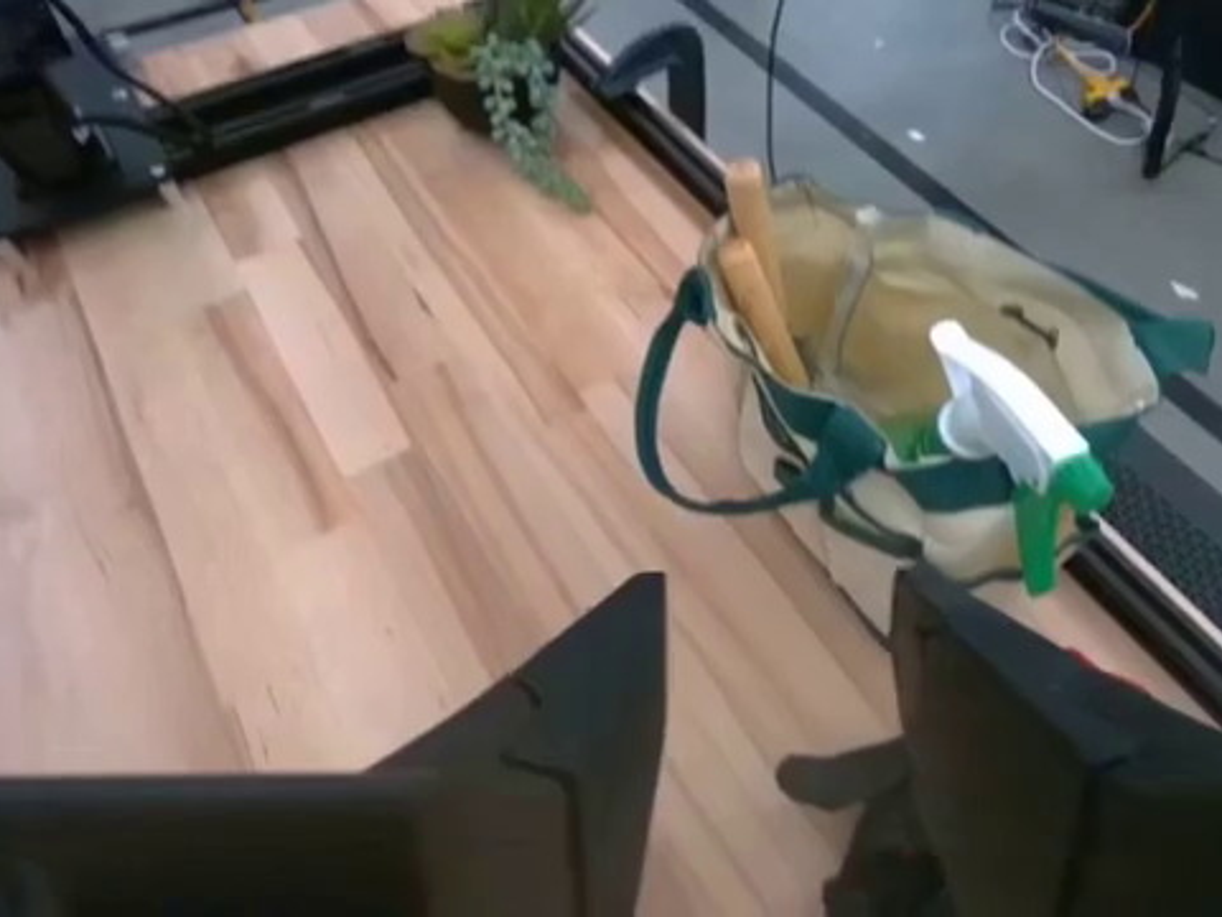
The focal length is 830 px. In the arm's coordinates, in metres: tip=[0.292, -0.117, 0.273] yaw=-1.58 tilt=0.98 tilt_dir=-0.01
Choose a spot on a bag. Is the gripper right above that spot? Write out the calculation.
Bag: at (884, 271)
Going straight down, the gripper lands at: (731, 903)
Offset right in the image ≈ 0.077 m
Offset up in the image ≈ 0.259 m
Image right, in the arm's axes = (cos(yaw), sin(yaw)) = (cos(-1.58), sin(-1.58)) = (-0.009, -1.000)
Image up, in the arm's axes = (-sin(yaw), cos(yaw)) = (1.000, -0.009)
Move = offset right × image right + offset up × image up = 0.077 × (-0.009, -1.000) + 0.259 × (1.000, -0.009) = (0.258, -0.079) m
New position = tip + move = (0.292, -0.117) + (0.258, -0.079) = (0.550, -0.196) m
Length of the move = √(0.258² + (-0.079)²) = 0.270 m
Lined up (within 0.02 m)? 0.270 ≥ 0.02, so no
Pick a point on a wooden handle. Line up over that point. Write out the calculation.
Wooden handle: at (739, 258)
Going straight down, the gripper lands at: (731, 903)
Offset right in the image ≈ 0.005 m
Offset up in the image ≈ 0.233 m
Image right, in the arm's axes = (cos(yaw), sin(yaw)) = (cos(-1.58), sin(-1.58)) = (-0.009, -1.000)
Image up, in the arm's axes = (-sin(yaw), cos(yaw)) = (1.000, -0.009)
Move = offset right × image right + offset up × image up = 0.005 × (-0.009, -1.000) + 0.233 × (1.000, -0.009) = (0.233, -0.007) m
New position = tip + move = (0.292, -0.117) + (0.233, -0.007) = (0.525, -0.124) m
Length of the move = √(0.233² + (-0.007)²) = 0.233 m
Lined up before the move (within 0.02 m)? 0.233 ≥ 0.02, so no
